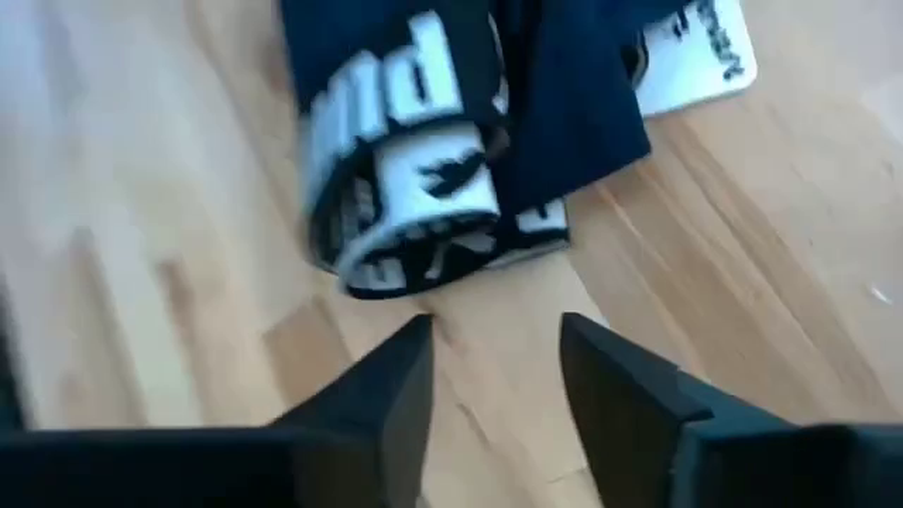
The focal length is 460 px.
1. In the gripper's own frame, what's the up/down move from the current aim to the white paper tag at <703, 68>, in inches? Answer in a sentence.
Go 2.4 inches up.
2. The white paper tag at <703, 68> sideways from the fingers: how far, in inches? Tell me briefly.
2.5 inches to the right or so.
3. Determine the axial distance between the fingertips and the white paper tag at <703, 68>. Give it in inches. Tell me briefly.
Close to 2.0 inches.
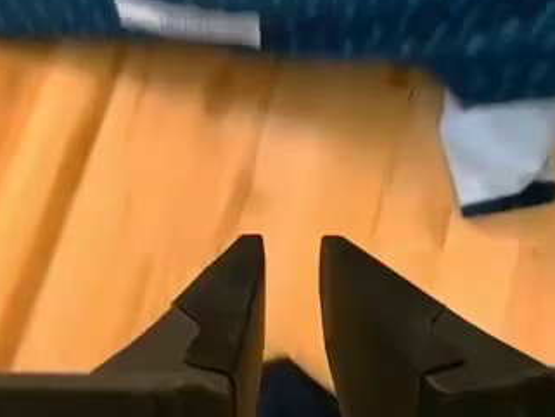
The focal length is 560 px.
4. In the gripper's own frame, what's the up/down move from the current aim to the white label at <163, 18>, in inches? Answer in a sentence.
Go 1.0 inches up.
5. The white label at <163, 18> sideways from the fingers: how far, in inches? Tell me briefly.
2.4 inches to the left or so.
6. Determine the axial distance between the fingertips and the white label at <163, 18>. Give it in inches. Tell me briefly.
Close to 9.8 inches.
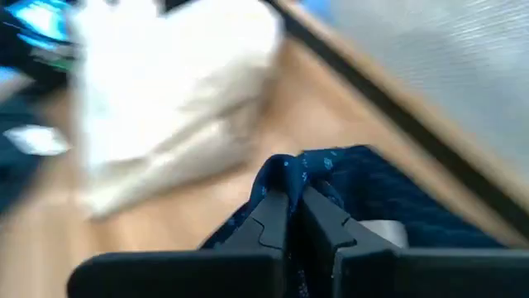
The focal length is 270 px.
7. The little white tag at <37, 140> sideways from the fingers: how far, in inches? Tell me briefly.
13.7 inches to the left or so.
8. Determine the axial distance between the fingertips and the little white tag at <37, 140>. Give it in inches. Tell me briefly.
Close to 10.6 inches.
